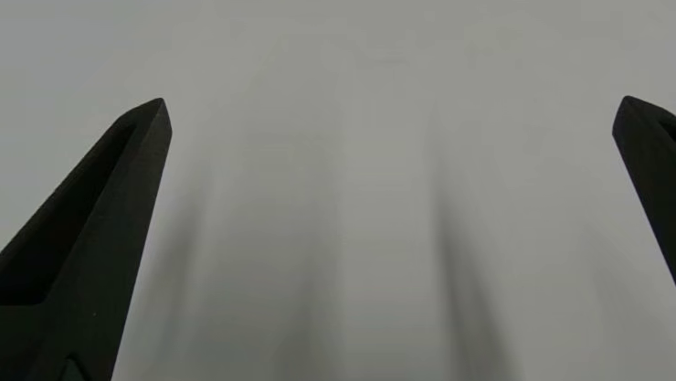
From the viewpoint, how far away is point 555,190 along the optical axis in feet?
0.845

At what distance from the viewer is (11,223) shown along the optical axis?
243 millimetres

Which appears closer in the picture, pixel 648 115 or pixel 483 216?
pixel 648 115

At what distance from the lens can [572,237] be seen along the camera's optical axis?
239 millimetres

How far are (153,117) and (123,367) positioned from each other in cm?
11.9

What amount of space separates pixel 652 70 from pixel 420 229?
0.613 ft

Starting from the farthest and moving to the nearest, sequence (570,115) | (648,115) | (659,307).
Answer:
1. (570,115)
2. (659,307)
3. (648,115)

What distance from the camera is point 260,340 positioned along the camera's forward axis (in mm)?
207

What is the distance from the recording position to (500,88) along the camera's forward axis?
310 mm

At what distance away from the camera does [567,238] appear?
239 millimetres

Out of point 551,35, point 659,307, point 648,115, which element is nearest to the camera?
point 648,115

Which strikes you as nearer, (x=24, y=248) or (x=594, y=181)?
(x=24, y=248)

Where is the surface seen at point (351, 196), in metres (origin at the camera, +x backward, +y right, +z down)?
(-0.254, 0.006, 0.002)

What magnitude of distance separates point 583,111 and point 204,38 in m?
0.214

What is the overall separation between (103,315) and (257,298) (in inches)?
5.21

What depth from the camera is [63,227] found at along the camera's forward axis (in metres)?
0.090

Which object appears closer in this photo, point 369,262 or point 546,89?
point 369,262

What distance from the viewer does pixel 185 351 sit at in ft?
0.671

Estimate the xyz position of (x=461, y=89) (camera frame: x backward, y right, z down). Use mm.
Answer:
(-308, 66, -54)

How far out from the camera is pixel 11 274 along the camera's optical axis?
0.082m

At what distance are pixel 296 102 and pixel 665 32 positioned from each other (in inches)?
9.39

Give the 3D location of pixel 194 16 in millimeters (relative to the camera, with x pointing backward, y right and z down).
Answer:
(-358, -88, -107)

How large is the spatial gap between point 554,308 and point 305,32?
21.3cm
